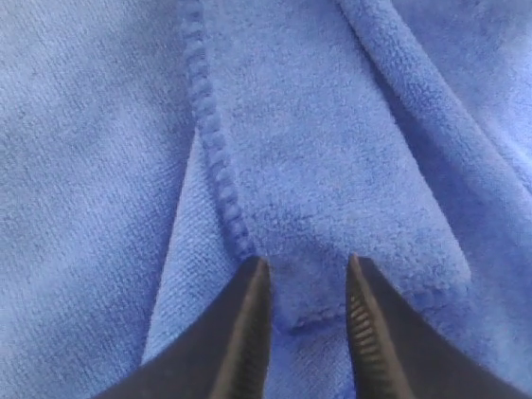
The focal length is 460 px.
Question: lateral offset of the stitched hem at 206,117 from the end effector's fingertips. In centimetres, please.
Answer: 2.7 cm left.

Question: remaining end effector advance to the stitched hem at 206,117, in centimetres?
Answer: 2.2 cm.

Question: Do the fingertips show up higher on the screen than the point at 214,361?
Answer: Yes.

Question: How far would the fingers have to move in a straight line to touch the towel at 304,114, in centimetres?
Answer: 4.8 cm.

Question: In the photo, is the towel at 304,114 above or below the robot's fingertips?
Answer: Above.

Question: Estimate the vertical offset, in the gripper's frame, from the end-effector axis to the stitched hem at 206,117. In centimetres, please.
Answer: 4.0 cm up.

